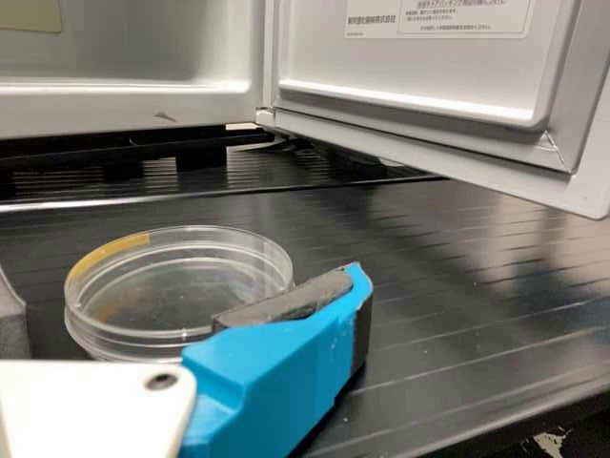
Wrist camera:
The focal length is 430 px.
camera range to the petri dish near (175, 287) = 214 millimeters
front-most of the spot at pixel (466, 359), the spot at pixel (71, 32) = the spot at pixel (466, 359)
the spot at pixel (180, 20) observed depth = 546 millimeters
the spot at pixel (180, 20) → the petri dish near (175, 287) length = 450 millimeters
